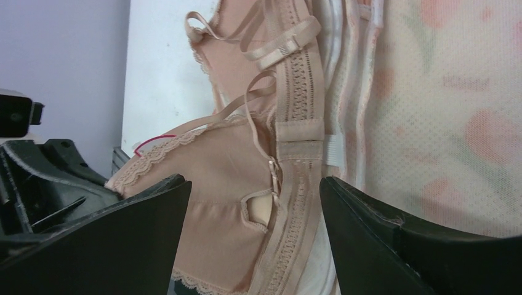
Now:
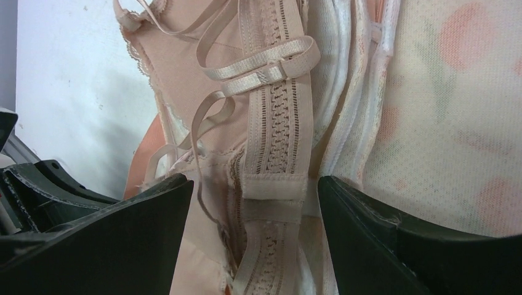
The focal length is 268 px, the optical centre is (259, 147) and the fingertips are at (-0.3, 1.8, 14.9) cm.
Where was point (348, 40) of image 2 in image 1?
[341, 18]
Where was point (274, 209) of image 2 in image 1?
[301, 149]
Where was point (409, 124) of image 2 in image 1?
[402, 80]
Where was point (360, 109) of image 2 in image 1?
[359, 71]
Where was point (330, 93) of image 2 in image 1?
[333, 58]
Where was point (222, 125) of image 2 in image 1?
[263, 97]
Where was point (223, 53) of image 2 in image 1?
[259, 45]
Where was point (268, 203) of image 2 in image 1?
[295, 145]
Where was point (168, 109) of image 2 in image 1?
[219, 97]
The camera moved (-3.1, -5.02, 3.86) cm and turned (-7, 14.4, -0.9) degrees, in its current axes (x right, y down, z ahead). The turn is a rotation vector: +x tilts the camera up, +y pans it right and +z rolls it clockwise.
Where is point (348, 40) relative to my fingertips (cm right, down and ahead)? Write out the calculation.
Same point in image 1: (341, 18)
Lens distortion: small
With the camera's turn undone = (341, 18) rotated by (7, -14.4, 0.9) degrees = (277, -17)
Parallax in x = 277 - 348 = -71 px
Pixels from centre = 277 - 259 = 18 px
Depth = (focal length × move right - pixels from centre × move ahead) / parallax = (268 × (-3.1) - 18 × 3.86) / (-71) = (-830.8 - 69.48) / (-71) = -900.28 / (-71) = 12.7 cm
Right of the camera = (x - centre x) × depth / focal length = (348 - 259) × 12.7 / 268 = 4.2 cm
Down from the camera = (y - centre y) × depth / focal length = (40 - 147) × 12.7 / 268 = -5.1 cm
Offset = (right, down, depth) - fingertips = (4.2, -5.1, 12.7) - (-0.3, 1.8, 14.9) = (4.5, -6.9, -2.2) cm
Would the fingertips close on that exact spot? no
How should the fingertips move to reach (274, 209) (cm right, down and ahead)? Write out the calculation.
Same point in image 1: (301, 149)
Lens distortion: small
With the camera's turn undone = (301, 149) rotated by (7, -14.4, 0.9) degrees = (233, 116)
Parallax in y = 116 - 209 = -93 px
Pixels from centre = 116 - 147 = -31 px
Depth = (focal length × move down - pixels from centre × move ahead) / parallax = (268 × (-5.02) - (-31) × 3.86) / (-93) = (-1345.36 - (-119.66)) / (-93) = -1225.7 / (-93) = 13.2 cm
Right of the camera = (x - centre x) × depth / focal length = (274 - 259) × 13.2 / 268 = 0.7 cm
Down from the camera = (y - centre y) × depth / focal length = (209 - 147) × 13.2 / 268 = 3.1 cm
Offset = (right, down, depth) - fingertips = (0.7, 3.1, 13.2) - (-0.3, 1.8, 14.9) = (1.0, 1.3, -1.7) cm
Would the fingertips close on that exact spot? yes
